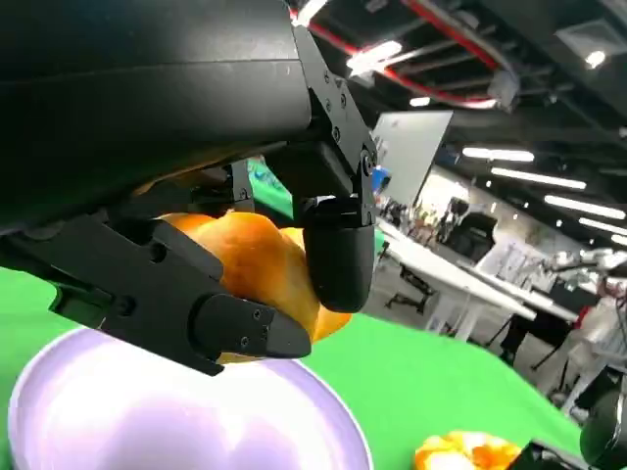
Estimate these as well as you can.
- The spot at pixel column 546, row 233 is how far from the camera in m? Digits only.
= 5.36
- Work out which of the spot at pixel column 565, row 197 and the spot at pixel column 562, row 316 is closer to the camera.
= spot at pixel column 562, row 316
- Depth of the spot at pixel column 569, row 220 from the viewer in m? Digits only.
= 5.26
- Tell me the distance between the spot at pixel column 98, row 411 and the spot at pixel column 562, row 316. Measure in m. Digits only.
= 2.48
- camera to the spot at pixel column 200, row 69 distance pls
Measure in m. Digits only.
= 0.06
